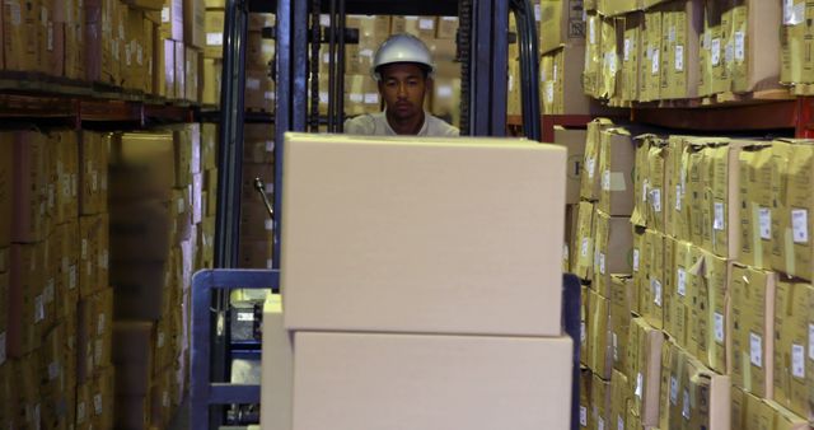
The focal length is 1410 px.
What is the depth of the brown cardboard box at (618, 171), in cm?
631.6
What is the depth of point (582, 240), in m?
6.887
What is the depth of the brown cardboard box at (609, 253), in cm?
634.8
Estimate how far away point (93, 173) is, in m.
6.609
